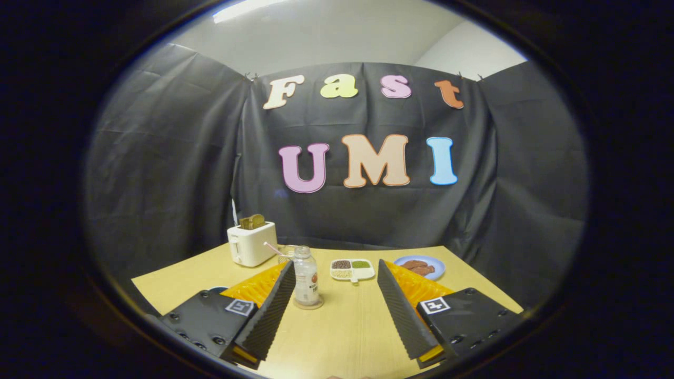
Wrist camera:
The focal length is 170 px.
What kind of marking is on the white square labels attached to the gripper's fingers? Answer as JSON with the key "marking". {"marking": "black-and-white fiducial marker"}
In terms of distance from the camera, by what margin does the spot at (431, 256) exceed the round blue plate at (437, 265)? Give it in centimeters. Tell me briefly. Just about 11.4 centimeters.
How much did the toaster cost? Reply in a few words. Can't tell from the photo
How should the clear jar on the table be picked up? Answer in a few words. Grip its sides gently, keep upright
